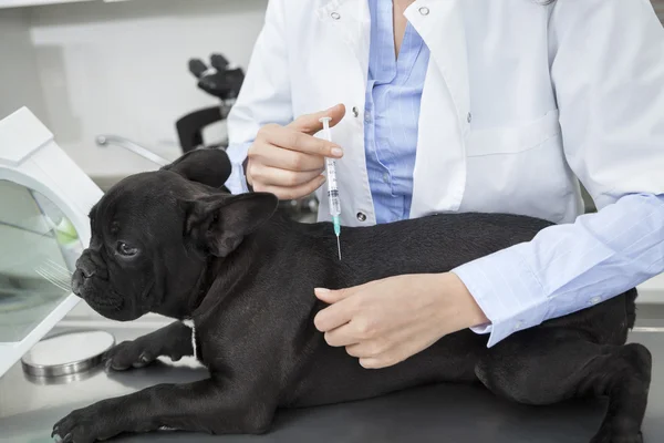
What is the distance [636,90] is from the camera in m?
0.86

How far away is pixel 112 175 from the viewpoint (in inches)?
94.9

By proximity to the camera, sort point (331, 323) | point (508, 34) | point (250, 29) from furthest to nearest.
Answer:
point (250, 29) > point (508, 34) > point (331, 323)

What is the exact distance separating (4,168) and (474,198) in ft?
2.16

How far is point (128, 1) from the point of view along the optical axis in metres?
2.32

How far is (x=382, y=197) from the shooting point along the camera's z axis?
1.13m

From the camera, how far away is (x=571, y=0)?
35.6 inches

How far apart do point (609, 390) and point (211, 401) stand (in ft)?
1.49

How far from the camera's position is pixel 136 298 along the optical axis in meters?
0.87

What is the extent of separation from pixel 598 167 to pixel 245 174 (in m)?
0.55

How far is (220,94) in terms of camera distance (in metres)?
2.01

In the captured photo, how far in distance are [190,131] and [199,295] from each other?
1.27 meters

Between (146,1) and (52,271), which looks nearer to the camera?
(52,271)

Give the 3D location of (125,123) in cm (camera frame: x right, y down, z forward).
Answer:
(-71, -34, 246)

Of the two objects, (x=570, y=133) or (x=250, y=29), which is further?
(x=250, y=29)

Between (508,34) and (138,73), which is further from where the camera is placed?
(138,73)

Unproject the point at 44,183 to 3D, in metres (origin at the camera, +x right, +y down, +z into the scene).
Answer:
(-0.41, -0.05, 1.03)

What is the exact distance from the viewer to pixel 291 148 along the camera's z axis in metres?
0.97

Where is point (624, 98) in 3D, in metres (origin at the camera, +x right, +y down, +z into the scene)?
(0.35, -0.15, 0.86)

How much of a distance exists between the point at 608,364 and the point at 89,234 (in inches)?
28.4

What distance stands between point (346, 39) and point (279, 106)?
9.8 inches

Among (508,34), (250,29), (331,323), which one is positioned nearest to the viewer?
(331,323)

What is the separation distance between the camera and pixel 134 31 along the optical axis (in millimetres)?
2375
